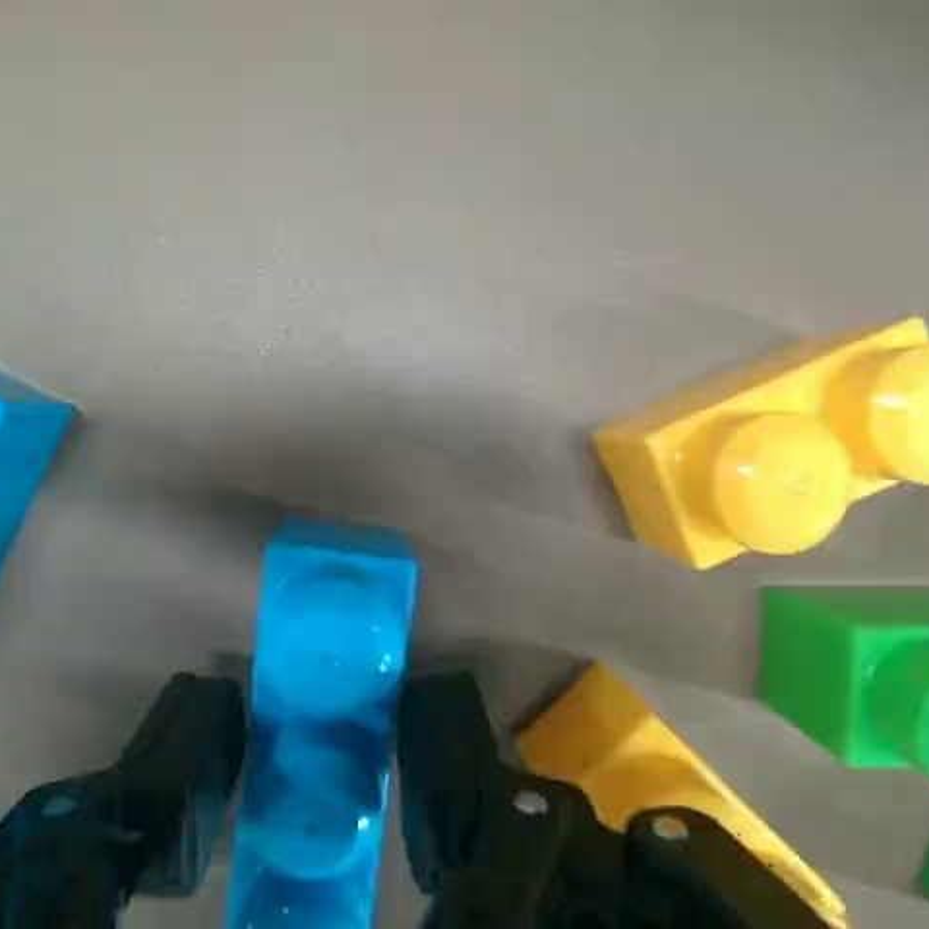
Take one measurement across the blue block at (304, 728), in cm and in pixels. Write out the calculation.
Physical size ~ 2.6 cm
Endpoints: (251, 722), (390, 738)
Apparent size = sqrt((390 - 251)**2 + (738 - 722)**2) = 140 px
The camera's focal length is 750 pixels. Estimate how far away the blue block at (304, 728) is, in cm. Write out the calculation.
Depth = focal length * physical size / apparent size = 750 * 2.6 / 140 = 13.9 cm
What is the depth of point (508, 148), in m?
0.183
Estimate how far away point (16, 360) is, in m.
0.184
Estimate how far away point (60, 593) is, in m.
0.188
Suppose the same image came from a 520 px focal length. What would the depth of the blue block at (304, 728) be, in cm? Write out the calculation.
Depth = focal length * physical size / apparent size = 520 * 2.6 / 140 = 9.7 cm
